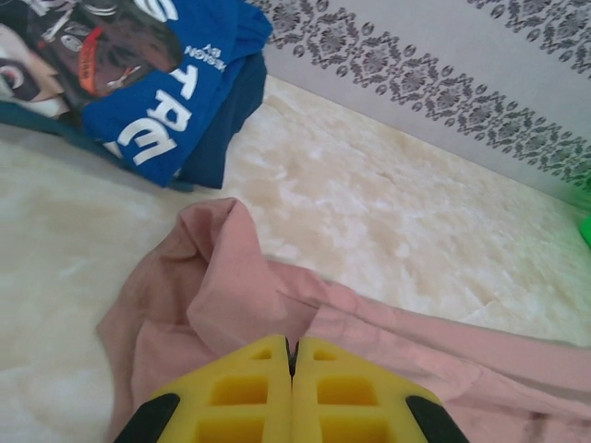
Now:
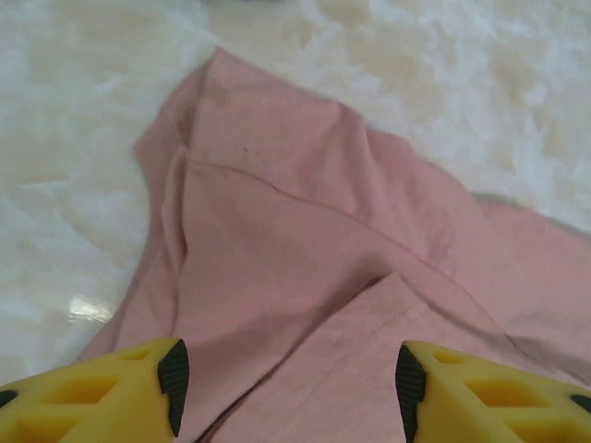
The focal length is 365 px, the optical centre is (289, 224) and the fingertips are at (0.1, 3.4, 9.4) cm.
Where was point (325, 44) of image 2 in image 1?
[253, 223]
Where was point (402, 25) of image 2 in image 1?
[305, 207]
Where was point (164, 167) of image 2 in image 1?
[129, 342]
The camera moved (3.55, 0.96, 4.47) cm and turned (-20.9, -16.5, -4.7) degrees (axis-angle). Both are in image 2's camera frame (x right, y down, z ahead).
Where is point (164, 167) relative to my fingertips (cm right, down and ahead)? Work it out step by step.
Same point in image 1: (129, 342)
Lens distortion: small
With the camera's turn undone = (129, 342) rotated by (20.9, 16.5, 4.7) degrees = (245, 193)
Shift in x = 245 - 164 = 81 px
Pixels from centre = 245 - 289 = -44 px
Depth = (focal length * move right - pixels from centre * move ahead) / shift = (365 * 3.55 - (-44) * 4.47) / 81 = (1295.75 - (-196.68)) / 81 = 1492.43 / 81 = 18.4 cm
Right of the camera = (x - centre x) * depth / focal length = (164 - 289) * 18.4 / 365 = -6.3 cm
Down from the camera = (y - centre y) * depth / focal length = (167 - 224) * 18.4 / 365 = -2.9 cm
From the fingertips = (right, down, depth) - fingertips = (-6.3, -2.9, 18.4) - (0.1, 3.4, 9.4) = (-6.4, -6.3, 9.0) cm
Would the fingertips close on that exact spot? no
